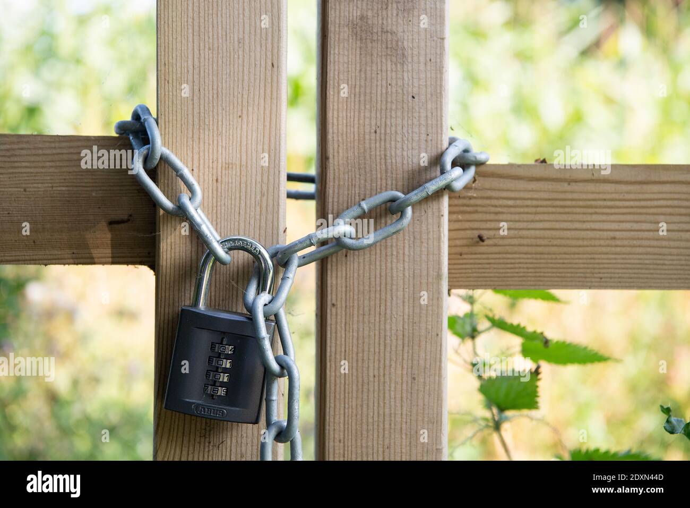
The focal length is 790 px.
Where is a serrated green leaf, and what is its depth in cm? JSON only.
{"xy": [561, 352], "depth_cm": 53.5}
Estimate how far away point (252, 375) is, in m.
0.382
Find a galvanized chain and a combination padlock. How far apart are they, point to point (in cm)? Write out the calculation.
Galvanized chain: pixel (286, 254), depth: about 37.9 cm
Combination padlock: pixel (218, 349), depth: about 38.1 cm
Gap in the image plane: about 5.7 cm
Depth gap = 38.1 - 37.9 = 0.2 cm
Straight-line distance = sqrt(gap in the image plane^2 + depth gap^2) = sqrt(5.7^2 + 0.2^2) = 5.7 cm
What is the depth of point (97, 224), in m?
0.399
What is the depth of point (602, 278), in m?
0.412
